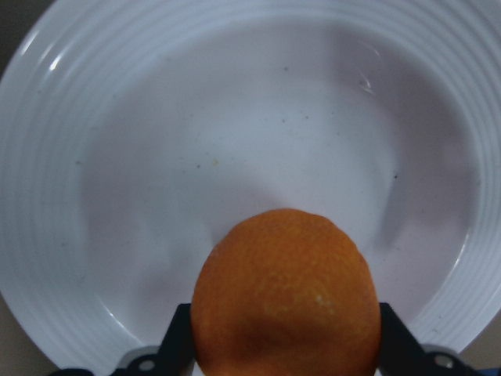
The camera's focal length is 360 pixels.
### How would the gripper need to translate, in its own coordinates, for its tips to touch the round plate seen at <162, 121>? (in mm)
left 50 mm, up 86 mm, back 2 mm

